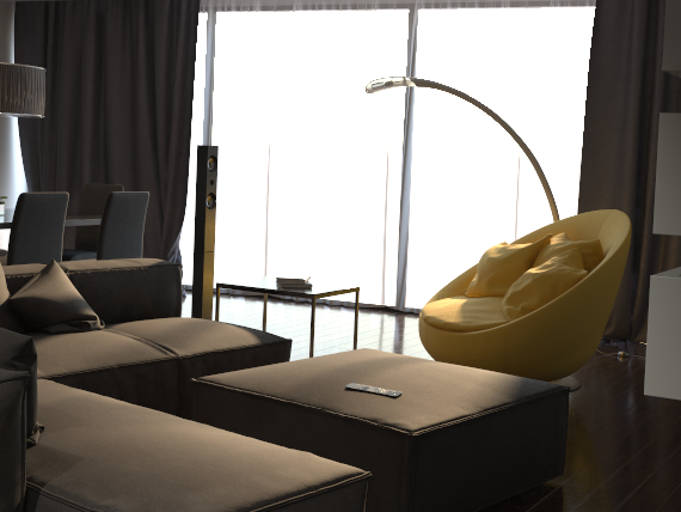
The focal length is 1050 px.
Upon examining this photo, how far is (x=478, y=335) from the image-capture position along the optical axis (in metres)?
5.45

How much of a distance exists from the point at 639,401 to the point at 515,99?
311cm

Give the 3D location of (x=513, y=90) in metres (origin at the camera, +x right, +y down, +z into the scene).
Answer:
(1.34, -1.28, 8.04)

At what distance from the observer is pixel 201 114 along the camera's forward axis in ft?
30.1

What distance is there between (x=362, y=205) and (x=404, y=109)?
85 cm

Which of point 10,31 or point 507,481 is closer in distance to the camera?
point 507,481

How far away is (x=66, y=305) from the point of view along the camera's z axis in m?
4.54

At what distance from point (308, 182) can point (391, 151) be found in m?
0.78

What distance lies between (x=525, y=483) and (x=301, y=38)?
222 inches

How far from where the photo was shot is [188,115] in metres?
9.14

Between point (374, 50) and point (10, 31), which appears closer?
point (374, 50)

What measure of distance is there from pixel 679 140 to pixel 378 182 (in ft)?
24.4

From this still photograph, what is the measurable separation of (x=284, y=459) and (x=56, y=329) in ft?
6.09

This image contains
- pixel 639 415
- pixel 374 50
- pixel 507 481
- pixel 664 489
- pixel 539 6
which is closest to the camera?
pixel 507 481

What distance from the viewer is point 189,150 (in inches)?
360

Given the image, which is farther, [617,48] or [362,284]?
[362,284]

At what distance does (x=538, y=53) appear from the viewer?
26.0 feet

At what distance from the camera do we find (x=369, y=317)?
324 inches

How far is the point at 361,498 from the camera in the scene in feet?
9.40

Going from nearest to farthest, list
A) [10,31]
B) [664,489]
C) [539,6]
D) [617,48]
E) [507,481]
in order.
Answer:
[507,481]
[664,489]
[617,48]
[539,6]
[10,31]

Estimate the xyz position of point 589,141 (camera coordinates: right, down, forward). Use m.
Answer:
(1.79, -0.82, 7.43)

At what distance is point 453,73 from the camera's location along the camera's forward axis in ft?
26.9

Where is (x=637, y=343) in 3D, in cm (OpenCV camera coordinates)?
(213, 63, 749)
